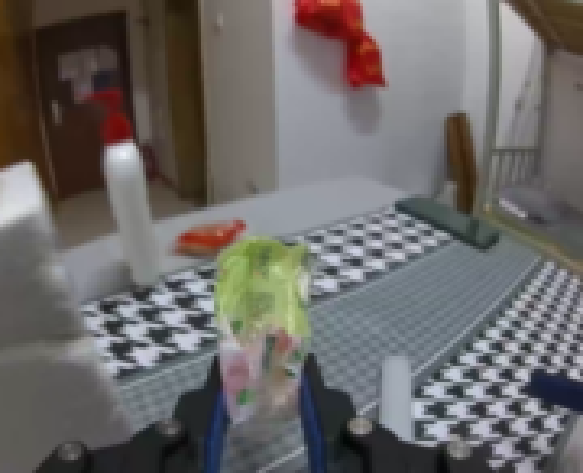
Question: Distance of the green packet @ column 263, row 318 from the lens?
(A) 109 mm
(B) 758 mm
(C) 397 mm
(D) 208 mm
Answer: A

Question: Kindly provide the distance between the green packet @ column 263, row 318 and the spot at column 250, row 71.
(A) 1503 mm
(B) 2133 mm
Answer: A

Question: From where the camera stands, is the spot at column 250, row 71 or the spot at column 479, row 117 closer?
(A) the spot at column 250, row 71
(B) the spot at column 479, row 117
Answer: A

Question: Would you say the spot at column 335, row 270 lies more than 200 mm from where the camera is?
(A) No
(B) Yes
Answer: B

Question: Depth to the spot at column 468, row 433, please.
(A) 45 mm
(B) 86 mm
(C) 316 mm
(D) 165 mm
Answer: D

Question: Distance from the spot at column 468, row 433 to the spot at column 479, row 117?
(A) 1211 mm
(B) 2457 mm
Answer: B

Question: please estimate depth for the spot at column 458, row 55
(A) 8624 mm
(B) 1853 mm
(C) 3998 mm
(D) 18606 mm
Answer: B

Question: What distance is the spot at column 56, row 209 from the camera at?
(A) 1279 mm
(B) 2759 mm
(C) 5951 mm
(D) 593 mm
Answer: B

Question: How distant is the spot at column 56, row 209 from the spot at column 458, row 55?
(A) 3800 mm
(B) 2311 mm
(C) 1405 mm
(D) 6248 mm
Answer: A

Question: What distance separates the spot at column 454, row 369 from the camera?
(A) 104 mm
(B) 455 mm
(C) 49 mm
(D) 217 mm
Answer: D

